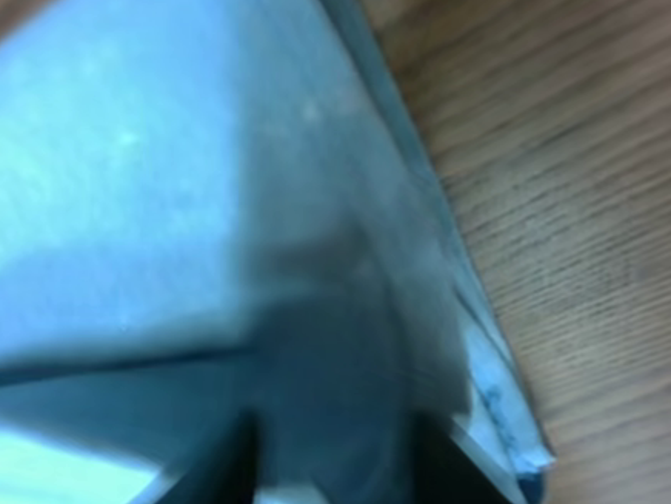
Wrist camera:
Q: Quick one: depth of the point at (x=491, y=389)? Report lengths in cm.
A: 15.8 centimetres
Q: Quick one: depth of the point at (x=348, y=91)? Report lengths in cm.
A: 11.2 centimetres
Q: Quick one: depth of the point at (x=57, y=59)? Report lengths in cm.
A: 11.3 centimetres
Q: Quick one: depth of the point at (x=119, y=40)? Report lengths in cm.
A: 10.9 centimetres
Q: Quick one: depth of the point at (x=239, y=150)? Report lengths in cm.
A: 11.9 centimetres
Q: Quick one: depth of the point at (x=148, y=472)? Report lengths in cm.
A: 17.0 centimetres
